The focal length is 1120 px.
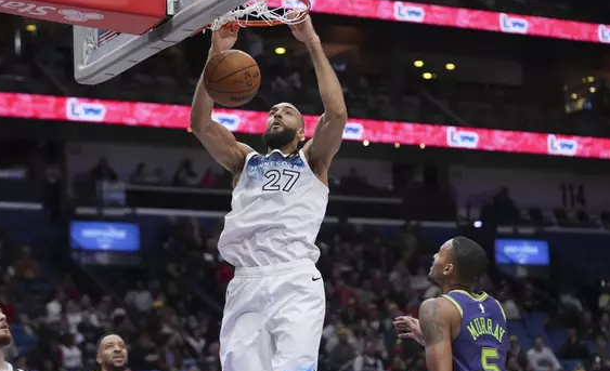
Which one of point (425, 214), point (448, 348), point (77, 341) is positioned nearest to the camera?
point (448, 348)

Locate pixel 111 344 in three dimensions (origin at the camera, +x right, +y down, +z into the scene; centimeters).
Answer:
(-127, 104, 730)

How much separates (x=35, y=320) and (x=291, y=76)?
7103 mm

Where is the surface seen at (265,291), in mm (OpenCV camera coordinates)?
(-179, 487, 5139)

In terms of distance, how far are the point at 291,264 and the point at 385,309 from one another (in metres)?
11.5

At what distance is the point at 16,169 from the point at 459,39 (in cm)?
1000

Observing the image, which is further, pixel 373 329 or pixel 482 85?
pixel 482 85

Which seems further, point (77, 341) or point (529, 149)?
point (529, 149)

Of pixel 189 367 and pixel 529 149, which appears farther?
pixel 529 149

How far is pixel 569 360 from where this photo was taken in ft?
54.9

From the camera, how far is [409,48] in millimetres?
23122

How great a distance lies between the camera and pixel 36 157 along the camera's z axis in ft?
61.8

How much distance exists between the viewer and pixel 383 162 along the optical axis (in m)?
22.5

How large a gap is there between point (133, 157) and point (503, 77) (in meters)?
8.65

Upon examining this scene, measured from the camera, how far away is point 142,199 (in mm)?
19057

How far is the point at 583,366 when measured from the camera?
16281 millimetres

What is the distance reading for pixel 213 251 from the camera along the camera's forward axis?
57.1 ft

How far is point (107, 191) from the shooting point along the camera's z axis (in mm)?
18316

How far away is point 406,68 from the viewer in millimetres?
22872

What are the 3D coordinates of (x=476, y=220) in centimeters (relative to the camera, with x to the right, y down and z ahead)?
(330, 67, 2161)

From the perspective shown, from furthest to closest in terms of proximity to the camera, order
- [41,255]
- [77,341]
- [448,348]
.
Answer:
[41,255]
[77,341]
[448,348]

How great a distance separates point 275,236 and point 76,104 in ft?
39.4

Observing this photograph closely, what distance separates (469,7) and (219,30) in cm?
1479
